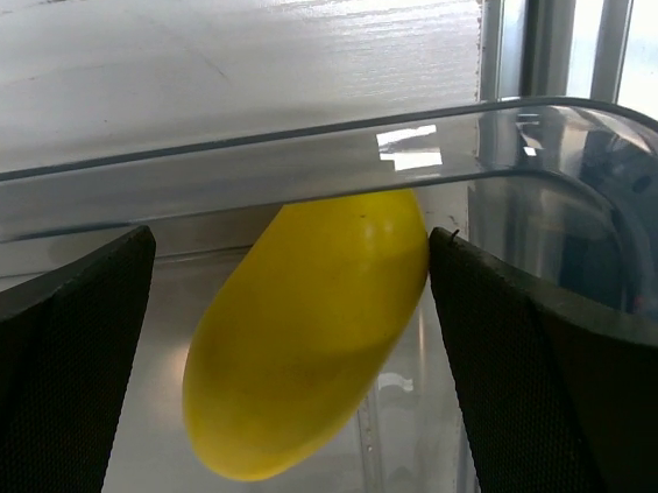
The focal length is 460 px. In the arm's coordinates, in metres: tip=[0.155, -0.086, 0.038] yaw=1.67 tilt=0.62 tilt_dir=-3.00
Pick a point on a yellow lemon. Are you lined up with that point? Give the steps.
Yellow lemon: at (309, 331)
Where the gripper would land if it went straight down: (286, 267)
Gap right in the picture ≈ 0.008 m
Gap up in the picture ≈ -0.010 m
Picture right, in the arm's axes = (cos(yaw), sin(yaw)) = (cos(1.67), sin(1.67)) = (-0.099, 0.995)
Picture up, in the arm's axes = (-sin(yaw), cos(yaw)) = (-0.995, -0.099)
Move = gap right × picture right + gap up × picture up = 0.008 × (-0.099, 0.995) + (-0.010) × (-0.995, -0.099) = (0.009, 0.009) m
Target = tip + move = (0.155, -0.086) + (0.009, 0.009) = (0.164, -0.077) m
Length of the move = √(0.009² + 0.009²) = 0.013 m
Lined up (within 0.02 m)? 0.013 < 0.02, so yes
